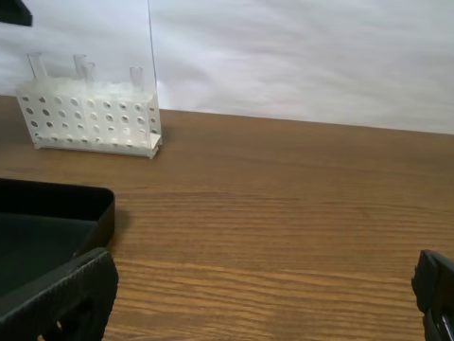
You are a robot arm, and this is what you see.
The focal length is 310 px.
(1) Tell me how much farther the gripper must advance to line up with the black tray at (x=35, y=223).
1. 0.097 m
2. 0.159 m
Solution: 2
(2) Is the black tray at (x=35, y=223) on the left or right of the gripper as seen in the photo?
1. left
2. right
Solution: 1
